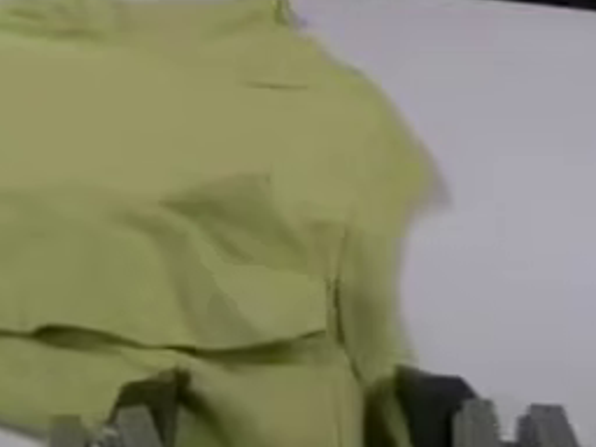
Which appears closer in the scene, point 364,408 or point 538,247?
point 364,408

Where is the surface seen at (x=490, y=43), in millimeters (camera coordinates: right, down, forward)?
(125, -118, 507)

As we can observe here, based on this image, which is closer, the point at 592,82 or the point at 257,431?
the point at 257,431

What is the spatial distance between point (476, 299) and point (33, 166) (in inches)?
7.71

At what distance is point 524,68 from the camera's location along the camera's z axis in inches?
18.76

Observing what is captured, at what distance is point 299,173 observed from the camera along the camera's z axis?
0.350 metres

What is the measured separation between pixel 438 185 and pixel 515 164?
0.049 meters

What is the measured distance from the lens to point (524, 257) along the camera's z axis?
12.61 inches

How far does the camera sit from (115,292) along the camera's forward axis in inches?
10.76

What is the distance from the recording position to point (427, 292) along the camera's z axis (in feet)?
0.969

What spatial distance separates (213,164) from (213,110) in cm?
5.3

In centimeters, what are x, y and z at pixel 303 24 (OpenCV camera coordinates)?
(0.4, -13.0, 50.4)

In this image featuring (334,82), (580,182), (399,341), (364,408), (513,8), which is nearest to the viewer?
(364,408)

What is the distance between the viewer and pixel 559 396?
0.844ft

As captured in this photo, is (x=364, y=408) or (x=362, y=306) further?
(x=362, y=306)

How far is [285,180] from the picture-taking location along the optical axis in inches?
13.50

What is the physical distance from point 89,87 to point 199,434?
0.716 feet

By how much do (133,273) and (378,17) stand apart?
1.019 feet

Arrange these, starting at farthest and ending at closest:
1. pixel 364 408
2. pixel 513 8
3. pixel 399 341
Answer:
pixel 513 8 > pixel 399 341 > pixel 364 408

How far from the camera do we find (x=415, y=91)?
0.437 m

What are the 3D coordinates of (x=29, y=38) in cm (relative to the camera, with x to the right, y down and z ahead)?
(-15.5, -10.7, 44.1)

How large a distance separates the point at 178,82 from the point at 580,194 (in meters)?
0.212

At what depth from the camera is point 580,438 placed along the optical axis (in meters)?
0.243
